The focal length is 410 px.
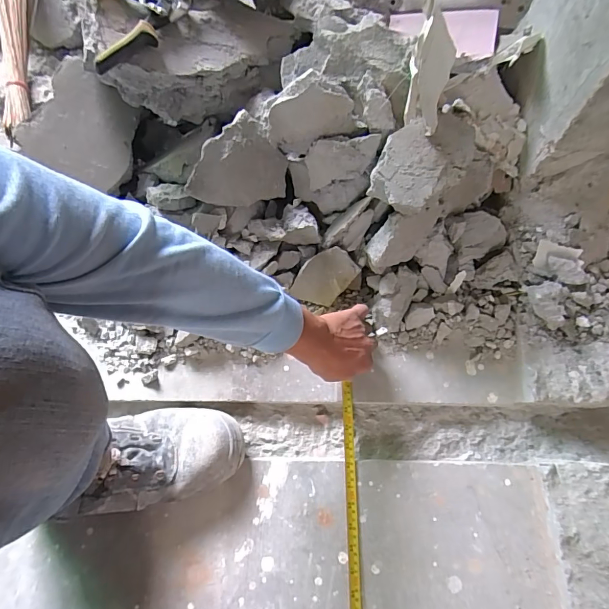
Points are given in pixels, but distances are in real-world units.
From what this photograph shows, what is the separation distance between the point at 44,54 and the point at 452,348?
997 mm

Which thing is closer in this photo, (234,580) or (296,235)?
(234,580)

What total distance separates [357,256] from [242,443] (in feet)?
1.044

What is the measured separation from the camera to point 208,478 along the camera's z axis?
1.737 feet

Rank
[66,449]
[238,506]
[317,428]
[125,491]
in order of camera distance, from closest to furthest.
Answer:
[66,449] → [125,491] → [238,506] → [317,428]

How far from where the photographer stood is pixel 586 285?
594 millimetres

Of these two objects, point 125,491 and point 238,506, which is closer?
point 125,491

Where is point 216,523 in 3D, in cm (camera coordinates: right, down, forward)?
(-11.8, 29.3, 54.5)

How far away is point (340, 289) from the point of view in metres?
0.623

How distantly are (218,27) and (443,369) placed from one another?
62.6cm

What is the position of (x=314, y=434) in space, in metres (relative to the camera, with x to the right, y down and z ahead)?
(0.016, 0.193, 0.608)

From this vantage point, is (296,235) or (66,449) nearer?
(66,449)

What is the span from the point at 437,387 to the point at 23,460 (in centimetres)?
54.0

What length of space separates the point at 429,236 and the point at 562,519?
405mm

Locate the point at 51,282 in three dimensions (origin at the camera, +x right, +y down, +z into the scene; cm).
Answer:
(-15.3, -1.3, 24.6)

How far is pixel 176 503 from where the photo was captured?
556 millimetres

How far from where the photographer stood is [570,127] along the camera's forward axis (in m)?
0.541

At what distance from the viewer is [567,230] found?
0.621 metres

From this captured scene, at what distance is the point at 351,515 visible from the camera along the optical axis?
0.541m

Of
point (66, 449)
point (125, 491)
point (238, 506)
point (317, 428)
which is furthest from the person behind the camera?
point (317, 428)

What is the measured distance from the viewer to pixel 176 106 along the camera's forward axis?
62.3 centimetres

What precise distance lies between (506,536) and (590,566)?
0.301ft

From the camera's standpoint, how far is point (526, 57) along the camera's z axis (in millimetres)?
642
